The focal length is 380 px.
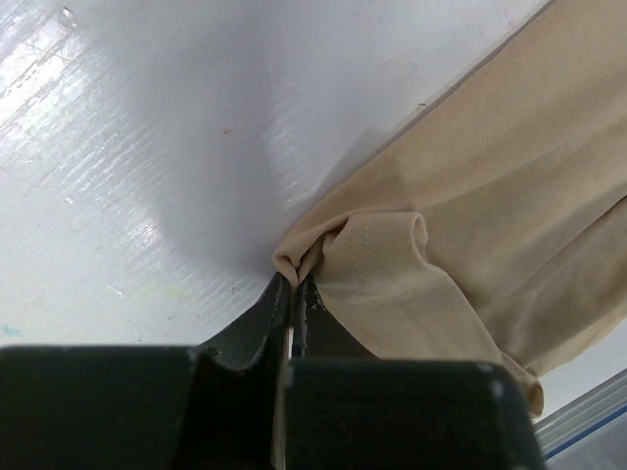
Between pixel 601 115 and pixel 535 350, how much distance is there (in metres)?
0.142

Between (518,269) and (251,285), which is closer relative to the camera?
(251,285)

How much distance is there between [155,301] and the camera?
143 mm

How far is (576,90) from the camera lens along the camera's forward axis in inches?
5.38

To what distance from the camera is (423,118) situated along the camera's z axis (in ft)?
0.428

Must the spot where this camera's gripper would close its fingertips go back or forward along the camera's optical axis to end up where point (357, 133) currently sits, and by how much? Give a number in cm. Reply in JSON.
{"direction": "back", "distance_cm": 2.2}

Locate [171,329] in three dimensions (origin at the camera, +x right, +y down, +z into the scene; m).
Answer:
(-0.056, 0.037, 0.154)

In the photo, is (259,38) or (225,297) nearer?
(259,38)

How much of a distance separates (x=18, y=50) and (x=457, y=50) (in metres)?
0.121

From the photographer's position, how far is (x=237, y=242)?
0.139 metres

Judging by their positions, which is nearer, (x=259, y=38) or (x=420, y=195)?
(x=259, y=38)

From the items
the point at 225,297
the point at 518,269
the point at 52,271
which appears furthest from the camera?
the point at 518,269

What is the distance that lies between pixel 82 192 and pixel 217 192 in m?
0.039

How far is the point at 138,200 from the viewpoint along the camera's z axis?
119 millimetres

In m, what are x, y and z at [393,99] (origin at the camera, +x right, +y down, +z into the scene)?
(0.026, -0.045, 0.124)

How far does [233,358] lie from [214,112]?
7.3 cm

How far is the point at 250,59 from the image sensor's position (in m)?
0.106

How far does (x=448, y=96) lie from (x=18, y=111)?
126 mm

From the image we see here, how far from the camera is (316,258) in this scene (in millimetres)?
146

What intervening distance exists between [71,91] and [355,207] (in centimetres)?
9.3

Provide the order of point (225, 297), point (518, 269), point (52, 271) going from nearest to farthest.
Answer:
point (52, 271)
point (225, 297)
point (518, 269)

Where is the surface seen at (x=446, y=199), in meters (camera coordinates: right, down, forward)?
(0.053, -0.015, 0.151)

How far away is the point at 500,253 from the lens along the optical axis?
174mm

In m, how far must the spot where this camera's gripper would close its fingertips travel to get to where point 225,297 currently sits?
0.029

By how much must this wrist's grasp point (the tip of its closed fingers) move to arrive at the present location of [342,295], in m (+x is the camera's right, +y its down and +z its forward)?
(0.018, 0.006, 0.008)

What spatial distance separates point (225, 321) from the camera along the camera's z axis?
159 millimetres

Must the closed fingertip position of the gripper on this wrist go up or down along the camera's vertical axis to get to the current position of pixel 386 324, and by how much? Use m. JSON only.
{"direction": "down", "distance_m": 0.022}
